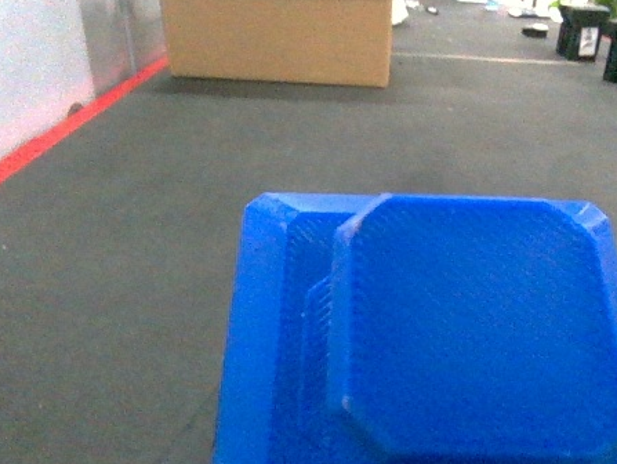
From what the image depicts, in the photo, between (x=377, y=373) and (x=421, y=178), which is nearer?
(x=377, y=373)

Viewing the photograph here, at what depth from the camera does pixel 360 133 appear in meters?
0.913

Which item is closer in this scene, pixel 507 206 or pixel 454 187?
pixel 507 206

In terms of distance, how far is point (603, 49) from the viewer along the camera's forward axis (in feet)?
5.214

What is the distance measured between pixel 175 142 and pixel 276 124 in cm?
17.2

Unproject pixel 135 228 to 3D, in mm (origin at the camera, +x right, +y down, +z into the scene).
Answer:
(-187, -3, 629)

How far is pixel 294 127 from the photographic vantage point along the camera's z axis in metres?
0.932

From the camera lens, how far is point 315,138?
2.900ft

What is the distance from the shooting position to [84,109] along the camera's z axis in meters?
1.018

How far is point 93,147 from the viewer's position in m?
0.851

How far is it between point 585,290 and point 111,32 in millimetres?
1225

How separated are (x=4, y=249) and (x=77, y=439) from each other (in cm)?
29.2

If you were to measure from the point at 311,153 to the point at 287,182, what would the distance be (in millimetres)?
111

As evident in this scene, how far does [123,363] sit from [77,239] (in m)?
0.218

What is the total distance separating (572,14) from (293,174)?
3.582 feet

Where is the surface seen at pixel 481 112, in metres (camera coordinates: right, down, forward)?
(0.321, -0.222, 1.017)

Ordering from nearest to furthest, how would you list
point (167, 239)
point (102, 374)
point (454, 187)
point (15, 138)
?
1. point (102, 374)
2. point (167, 239)
3. point (454, 187)
4. point (15, 138)

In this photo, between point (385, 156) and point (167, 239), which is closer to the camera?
point (167, 239)

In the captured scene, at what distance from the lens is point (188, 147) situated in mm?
851

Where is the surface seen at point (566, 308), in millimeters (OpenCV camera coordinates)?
(30, 9, 63)

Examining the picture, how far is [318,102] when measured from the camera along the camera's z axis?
3.464 feet

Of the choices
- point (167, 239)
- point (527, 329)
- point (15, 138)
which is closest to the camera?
point (527, 329)

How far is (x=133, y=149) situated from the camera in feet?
2.775
